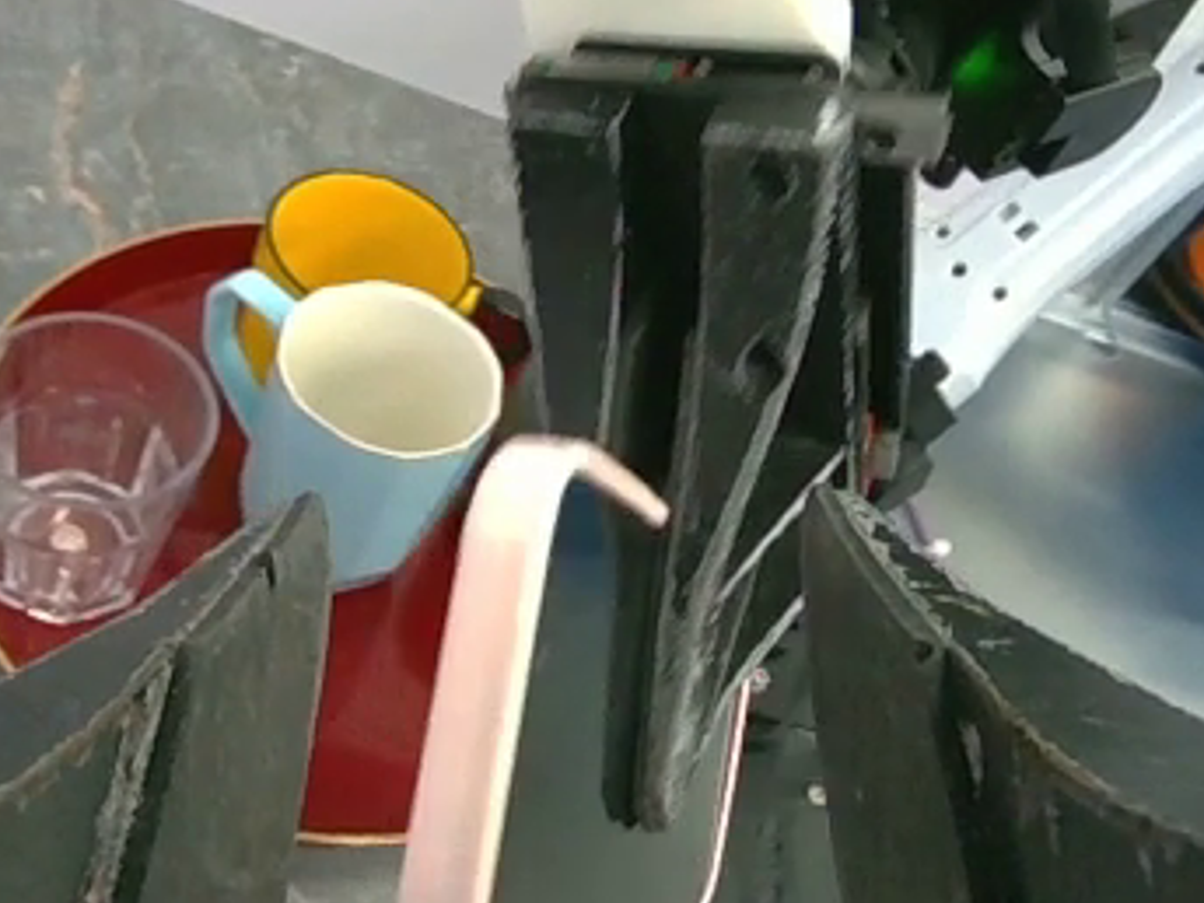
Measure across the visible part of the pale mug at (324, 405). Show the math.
Real size ~ 10.7 cm
Opposite edges: (242, 513), (413, 291)
Apparent size = sqrt((413 - 242)**2 + (513 - 291)**2) = 280 px
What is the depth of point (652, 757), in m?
0.232
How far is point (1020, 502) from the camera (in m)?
0.757
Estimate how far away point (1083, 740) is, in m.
0.081
